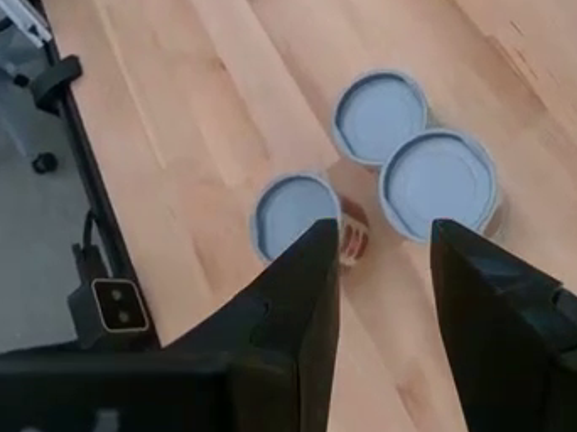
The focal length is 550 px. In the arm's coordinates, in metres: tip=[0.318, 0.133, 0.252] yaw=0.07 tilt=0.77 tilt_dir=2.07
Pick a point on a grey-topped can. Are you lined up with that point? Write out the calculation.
Grey-topped can: pixel (383, 110)
Spot straight below the gripper: (519, 303)
Error right in the picture: about -0.068 m
Error up in the picture: about 0.118 m
Picture right, in the arm's axes = (cos(yaw), sin(yaw)) = (cos(0.07), sin(0.07)) = (0.998, 0.070)
Picture up, in the arm's axes = (-sin(yaw), cos(yaw)) = (-0.070, 0.998)
Move = error right * picture right + error up * picture up = -0.068 * (0.998, 0.070) + 0.118 * (-0.070, 0.998) = (-0.076, 0.113) m
Target = tip + move = (0.318, 0.133) + (-0.076, 0.113) = (0.242, 0.246) m
Length of the move = sqrt((-0.076)^2 + 0.113^2) = 0.136 m
Lined up (within 0.02 m)? 0.136 >= 0.02, so no
